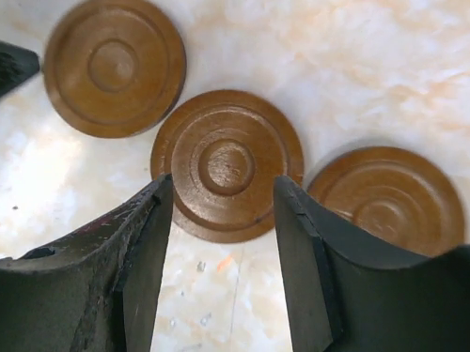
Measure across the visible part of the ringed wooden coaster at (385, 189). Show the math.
Real size: about 9.8 cm
Edges: (331, 162), (464, 229)
Apparent size = sqrt((464 - 331)^2 + (229 - 162)^2) = 149 px
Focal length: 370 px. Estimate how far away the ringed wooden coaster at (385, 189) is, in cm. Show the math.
Distance from the camera = focal length * real size / apparent size = 370 * 9.8 / 149 = 24.3 cm
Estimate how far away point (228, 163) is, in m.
0.264
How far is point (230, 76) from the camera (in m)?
0.274
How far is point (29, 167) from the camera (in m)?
0.288
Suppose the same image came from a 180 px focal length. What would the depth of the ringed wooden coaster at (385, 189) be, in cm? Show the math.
Distance from the camera = focal length * real size / apparent size = 180 * 9.8 / 149 = 11.8 cm
